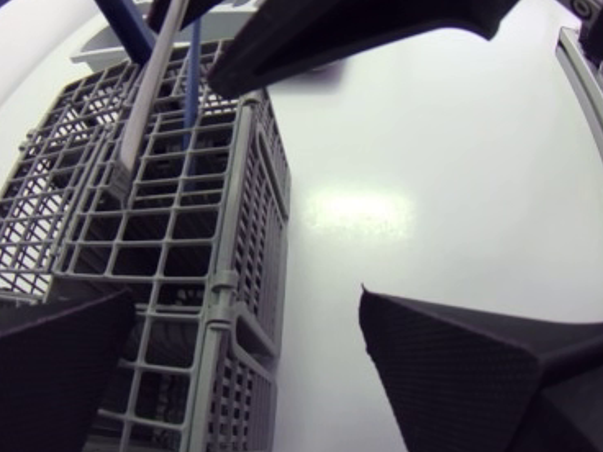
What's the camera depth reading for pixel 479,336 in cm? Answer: ~5.9 cm
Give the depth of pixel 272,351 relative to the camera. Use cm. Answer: ~19.4 cm
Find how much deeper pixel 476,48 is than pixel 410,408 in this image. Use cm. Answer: ~27.1 cm
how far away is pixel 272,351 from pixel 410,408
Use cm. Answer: ~12.2 cm
